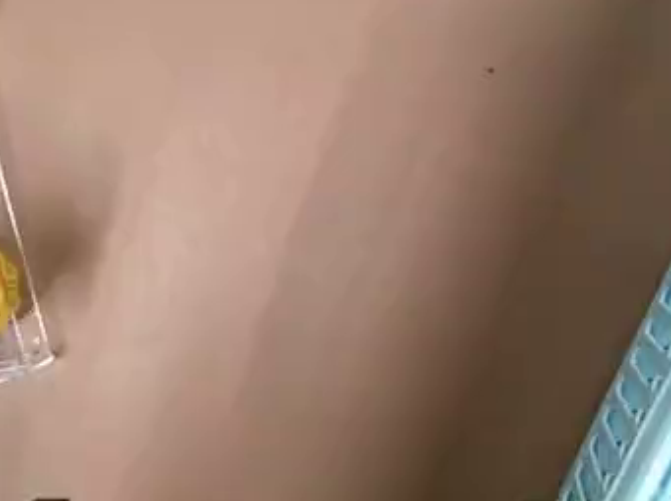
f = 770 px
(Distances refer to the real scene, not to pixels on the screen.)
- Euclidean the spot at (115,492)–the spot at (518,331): 29 centimetres
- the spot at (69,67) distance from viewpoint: 48 centimetres
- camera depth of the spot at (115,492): 52 centimetres
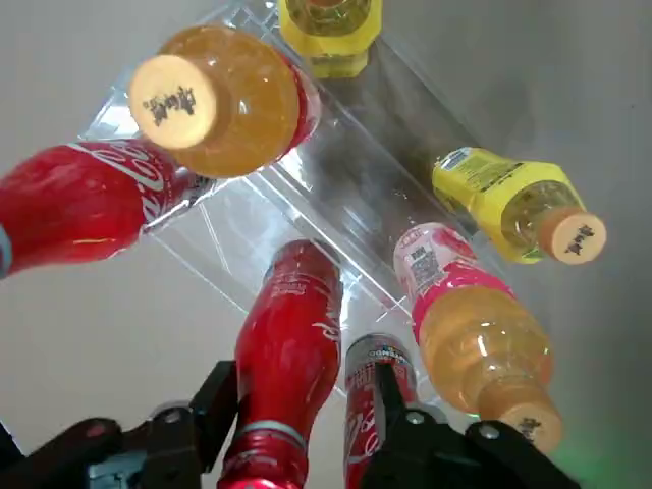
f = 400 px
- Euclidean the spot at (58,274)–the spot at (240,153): 43 centimetres
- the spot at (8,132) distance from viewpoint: 42 centimetres
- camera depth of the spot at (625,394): 49 centimetres
